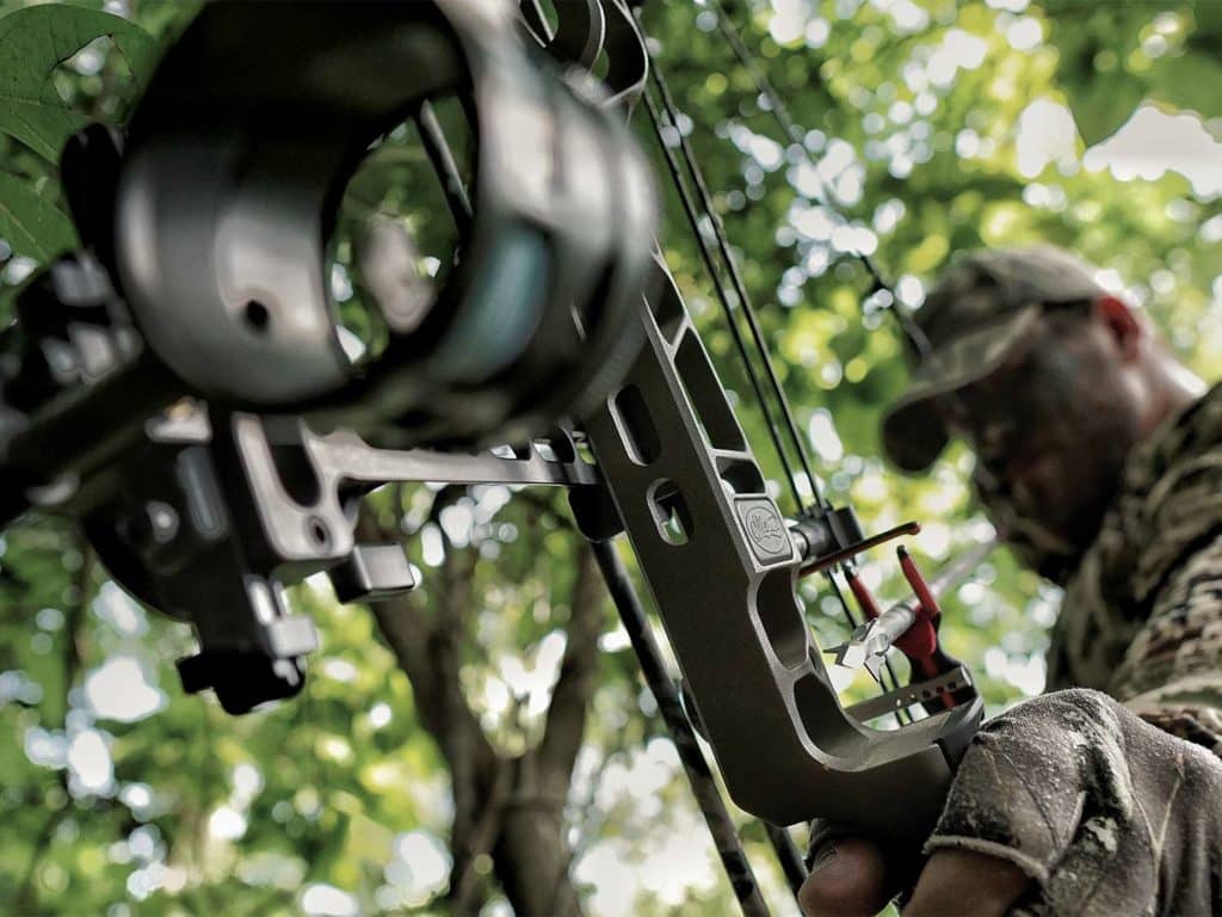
Please identify which of point 384,377 and point 1066,498 is nearest the camera.
point 384,377
Please identify which of point 1213,436 and the camouflage cap at 977,334 is nearest the camera.
point 1213,436
Give me the range from the camera to point 49,315. Give it in feet. Leave out the unit.
2.6
